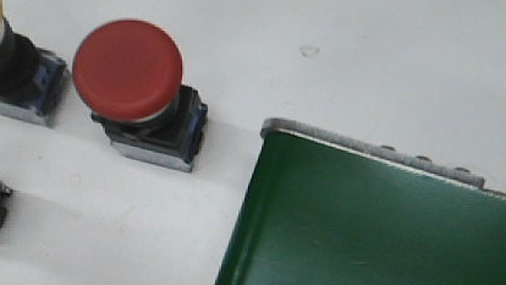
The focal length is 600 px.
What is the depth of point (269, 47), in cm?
29.4
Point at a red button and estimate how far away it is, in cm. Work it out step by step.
Location: (128, 61)
Edges: (90, 107), (165, 33)
Span in the image = sqrt((165 - 90)^2 + (107 - 33)^2) = 105 px
Real span: about 3.7 cm
Distance from the camera = focal length * real span / span in the image = 600 * 3.7 / 105 = 21.1 cm
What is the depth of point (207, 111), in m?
0.274
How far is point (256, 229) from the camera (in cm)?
20.7
